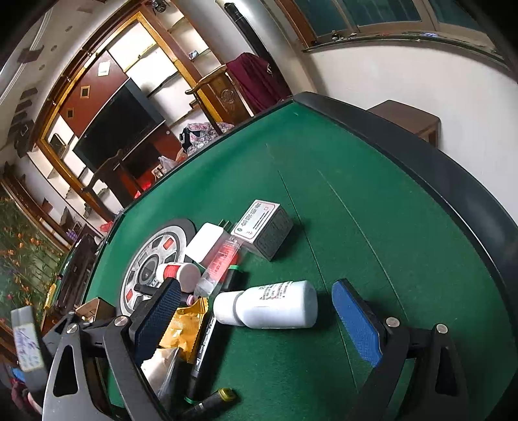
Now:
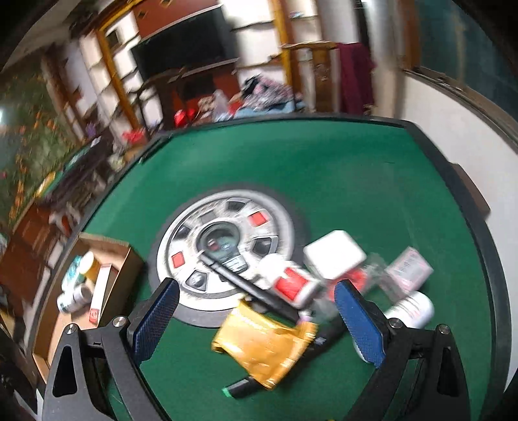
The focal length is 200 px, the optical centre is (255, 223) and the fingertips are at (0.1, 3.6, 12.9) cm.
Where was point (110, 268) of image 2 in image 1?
[93, 316]
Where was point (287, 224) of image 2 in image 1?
[183, 238]
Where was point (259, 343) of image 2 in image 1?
[172, 327]
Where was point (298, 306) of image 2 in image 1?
[188, 291]
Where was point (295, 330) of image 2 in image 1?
[191, 307]
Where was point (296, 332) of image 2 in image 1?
[192, 308]
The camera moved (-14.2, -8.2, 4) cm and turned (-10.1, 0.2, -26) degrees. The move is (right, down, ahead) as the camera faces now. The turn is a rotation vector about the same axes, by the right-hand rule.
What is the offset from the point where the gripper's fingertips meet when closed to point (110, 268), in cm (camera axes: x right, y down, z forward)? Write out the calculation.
In image 1: (93, 316)
Lens distortion: large, but it has little effect on this depth
Corrected for the turn = (93, 316) rotated by (10.1, -0.2, 26) degrees = (81, 201)
Parallax in y = 201 - 268 = -67 px
Pixels from centre = 201 - 223 = -22 px
Depth = (focal length * move down - pixels from centre * move ahead) / parallax = (200 * (-8.2) - (-22) * 4) / (-67) = (-1640 - (-88)) / (-67) = -1552 / (-67) = 23.2 cm
Right of the camera: about -21.4 cm
Down from the camera: about 6.6 cm
From the fingertips = (right, down, depth) - fingertips = (-21.4, 6.6, 23.2) - (0.1, 3.6, 12.9) = (-21.5, 3.0, 10.3) cm
Is that point where the fingertips would close? no
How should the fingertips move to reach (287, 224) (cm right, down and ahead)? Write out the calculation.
In image 1: (183, 238)
Lens distortion: small
Corrected for the turn = (183, 238) rotated by (10.1, -0.2, 26) degrees = (190, 170)
Parallax in x = 190 - 287 = -97 px
Pixels from centre = 190 - 255 = -65 px
Depth = (focal length * move right - pixels from centre * move ahead) / parallax = (200 * (-14.2) - (-65) * 4) / (-97) = (-2840 - (-260)) / (-97) = -2580 / (-97) = 26.6 cm
Right of the camera = (x - centre x) * depth / focal length = (287 - 255) * 26.6 / 200 = 4.3 cm
Down from the camera = (y - centre y) * depth / focal length = (224 - 223) * 26.6 / 200 = 0.1 cm
From the fingertips = (right, down, depth) - fingertips = (4.3, 0.1, 26.6) - (0.1, 3.6, 12.9) = (4.2, -3.5, 13.7) cm
Is that point where the fingertips would close? no
